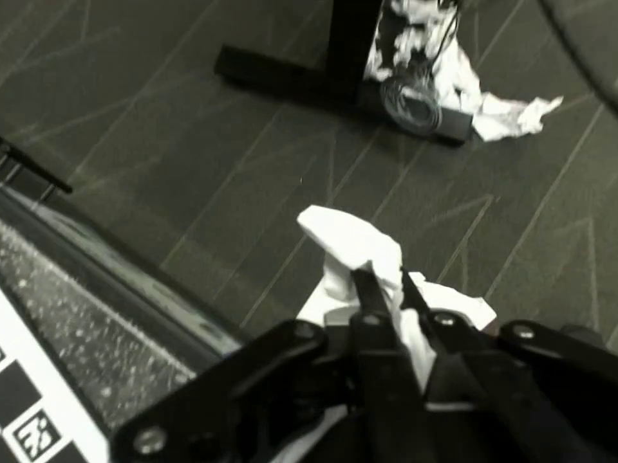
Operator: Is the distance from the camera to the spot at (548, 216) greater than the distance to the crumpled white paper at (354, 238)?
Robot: Yep.
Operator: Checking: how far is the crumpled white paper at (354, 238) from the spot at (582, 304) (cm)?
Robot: 112.5 cm.
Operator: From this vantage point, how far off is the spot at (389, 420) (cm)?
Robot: 8.3 cm.
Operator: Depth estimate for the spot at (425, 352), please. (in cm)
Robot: 12.6 cm.
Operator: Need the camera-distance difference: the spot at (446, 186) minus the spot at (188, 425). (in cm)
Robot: 106.6 cm.
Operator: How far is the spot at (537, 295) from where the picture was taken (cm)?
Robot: 110.3 cm.
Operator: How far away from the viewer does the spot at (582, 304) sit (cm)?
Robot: 110.1 cm.
